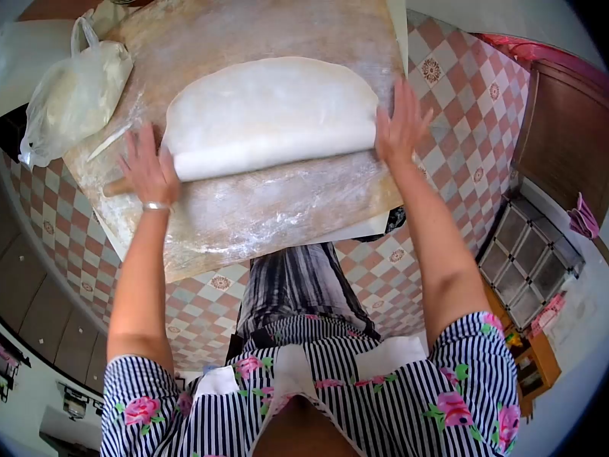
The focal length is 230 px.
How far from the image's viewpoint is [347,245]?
142.6 centimetres

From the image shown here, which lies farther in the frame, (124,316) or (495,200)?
(495,200)

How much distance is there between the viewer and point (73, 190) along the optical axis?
30.64 inches

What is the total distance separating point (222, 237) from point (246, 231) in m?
0.058

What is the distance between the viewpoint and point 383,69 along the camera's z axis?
347 millimetres

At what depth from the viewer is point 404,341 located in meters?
0.228

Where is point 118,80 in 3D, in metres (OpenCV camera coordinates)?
(-0.300, -0.243, 0.232)

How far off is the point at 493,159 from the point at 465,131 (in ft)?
1.484

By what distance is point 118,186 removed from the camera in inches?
12.89

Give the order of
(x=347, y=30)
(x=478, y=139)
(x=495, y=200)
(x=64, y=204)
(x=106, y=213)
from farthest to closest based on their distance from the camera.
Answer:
(x=495, y=200), (x=478, y=139), (x=64, y=204), (x=106, y=213), (x=347, y=30)

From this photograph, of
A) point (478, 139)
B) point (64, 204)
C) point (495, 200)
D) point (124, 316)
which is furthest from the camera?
point (495, 200)

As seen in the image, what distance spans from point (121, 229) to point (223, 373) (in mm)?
433

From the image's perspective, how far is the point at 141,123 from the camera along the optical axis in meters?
0.305

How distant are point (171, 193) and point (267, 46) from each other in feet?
0.972

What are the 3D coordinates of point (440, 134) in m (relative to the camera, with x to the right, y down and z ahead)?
(0.768, -0.500, 1.061)

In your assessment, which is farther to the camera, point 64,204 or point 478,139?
point 478,139

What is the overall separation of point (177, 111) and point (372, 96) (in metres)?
0.347

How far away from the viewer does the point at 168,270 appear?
1.739 feet

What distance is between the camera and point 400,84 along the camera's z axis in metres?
0.343

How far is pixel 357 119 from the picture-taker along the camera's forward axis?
374 millimetres

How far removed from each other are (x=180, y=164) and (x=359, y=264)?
4.466ft

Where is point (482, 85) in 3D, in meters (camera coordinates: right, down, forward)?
(1.116, -0.825, 0.903)

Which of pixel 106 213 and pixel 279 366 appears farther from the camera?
pixel 106 213
